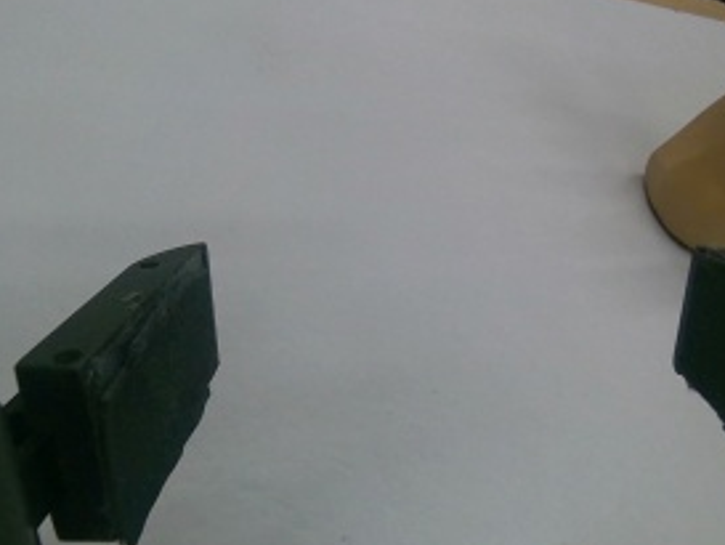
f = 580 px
> Would the surface at column 269, row 131 be farther from the viewpoint than the surface at column 585, row 46?
No
> Would the surface at column 197, row 495 be farther from the viewpoint than the surface at column 128, row 376?
Yes
> distance camera the surface at column 325, row 267
Use inches. Use a full sentence.
From the lens, the surface at column 325, row 267 is about 8 inches away.
> what is distance of the surface at column 402, row 283 to the camera
Use inches. Use a full sentence.
The range from the camera to the surface at column 402, row 283 is 8 inches.
> Estimate, in the real 3D scene, the distance from the surface at column 128, row 376 to the surface at column 325, row 267. Use inches. Use a full sentence.
The real-world distance between the surface at column 128, row 376 and the surface at column 325, row 267 is approximately 5 inches.
> Could you estimate how far the surface at column 232, row 184 is from the camera? Use inches. Use a full sentence.
The surface at column 232, row 184 sits 8 inches from the camera.
> Judging from the image, how far is the surface at column 585, row 46 from the surface at column 232, row 184? Use inches. Use a full sentence.
The surface at column 585, row 46 and the surface at column 232, row 184 sit about 12 inches from each other.
> Distance of the surface at column 197, row 495 relative to the surface at column 402, row 283? Use inches. Use a full sentence.
The actual distance between the surface at column 402, row 283 and the surface at column 197, row 495 is close to 4 inches.
